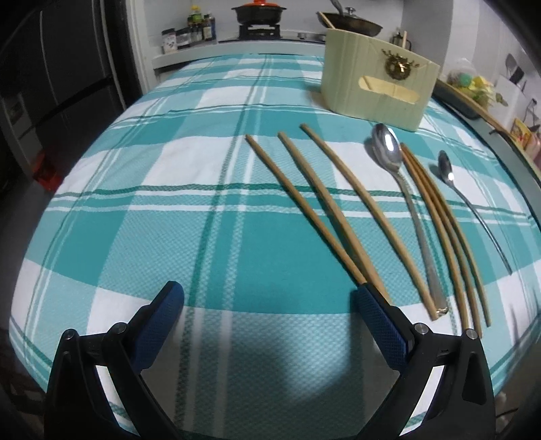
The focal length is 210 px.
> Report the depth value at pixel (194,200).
approximately 15.4 centimetres
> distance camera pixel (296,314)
approximately 10.5 centimetres
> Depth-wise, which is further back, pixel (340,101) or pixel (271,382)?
pixel (340,101)
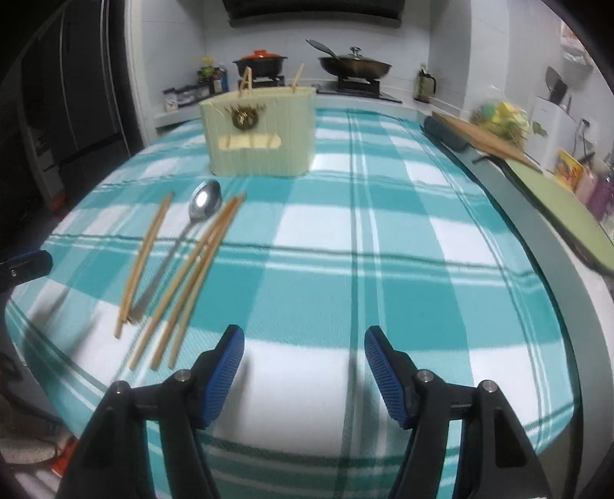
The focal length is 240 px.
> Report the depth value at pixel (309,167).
approximately 34.6 centimetres
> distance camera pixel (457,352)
approximately 14.3 centimetres
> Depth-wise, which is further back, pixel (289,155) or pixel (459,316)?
pixel (289,155)
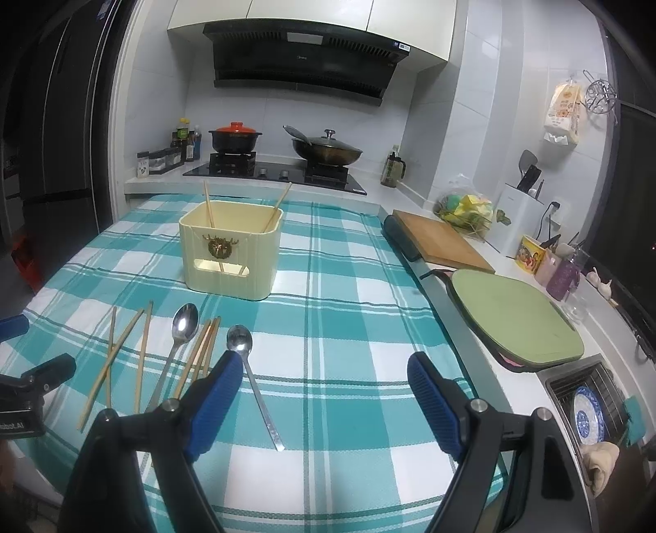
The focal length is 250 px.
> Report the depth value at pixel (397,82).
approximately 101.7 centimetres
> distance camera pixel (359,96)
approximately 107.0 centimetres
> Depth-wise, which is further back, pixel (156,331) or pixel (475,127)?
pixel (475,127)
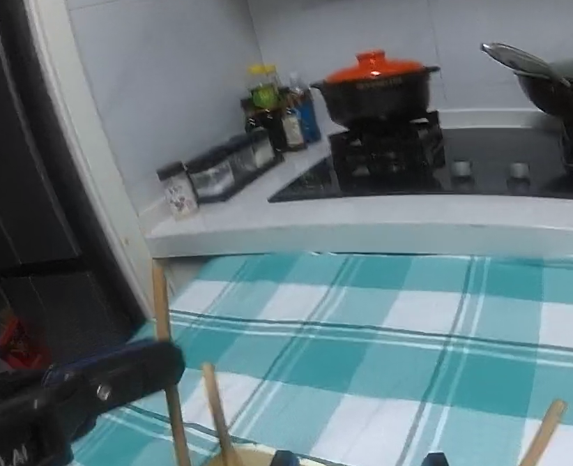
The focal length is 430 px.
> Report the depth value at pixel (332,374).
approximately 40.1 centimetres
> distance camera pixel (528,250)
approximately 46.7 centimetres
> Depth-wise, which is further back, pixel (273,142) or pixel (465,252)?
pixel (273,142)
